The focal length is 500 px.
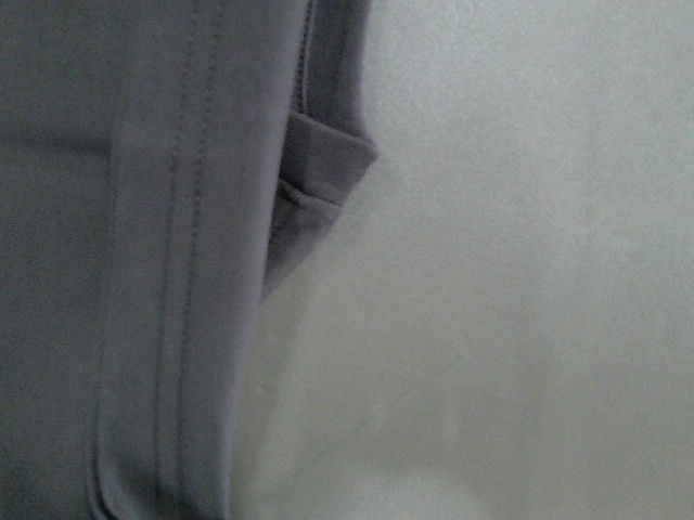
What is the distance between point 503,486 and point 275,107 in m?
0.129

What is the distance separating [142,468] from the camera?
0.430ft

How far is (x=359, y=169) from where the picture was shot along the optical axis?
0.133 m

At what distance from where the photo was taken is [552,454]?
0.507 feet

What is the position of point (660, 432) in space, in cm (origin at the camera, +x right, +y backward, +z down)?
(10.0, -16.0, 5.6)

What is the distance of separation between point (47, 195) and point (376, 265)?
3.42 inches

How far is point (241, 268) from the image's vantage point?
0.416 feet

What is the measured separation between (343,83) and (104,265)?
0.254ft

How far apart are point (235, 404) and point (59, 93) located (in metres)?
0.090

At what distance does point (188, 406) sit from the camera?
12.9 cm

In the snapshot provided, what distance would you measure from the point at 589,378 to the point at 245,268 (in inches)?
4.33

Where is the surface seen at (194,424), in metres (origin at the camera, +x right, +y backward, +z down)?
(-0.040, -0.129, 0.043)

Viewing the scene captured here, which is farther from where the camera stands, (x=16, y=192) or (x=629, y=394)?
(x=629, y=394)

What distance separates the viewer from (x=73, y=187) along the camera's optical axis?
0.126 metres

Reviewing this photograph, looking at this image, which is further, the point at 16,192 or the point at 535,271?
the point at 535,271

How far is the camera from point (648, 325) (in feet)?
0.515

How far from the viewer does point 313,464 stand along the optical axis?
0.468 feet

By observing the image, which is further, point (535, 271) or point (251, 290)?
point (535, 271)

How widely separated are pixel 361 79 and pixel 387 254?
0.048 m

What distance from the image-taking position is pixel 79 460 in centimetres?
13.0

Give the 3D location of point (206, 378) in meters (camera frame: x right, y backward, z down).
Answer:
(-0.036, -0.128, 0.031)
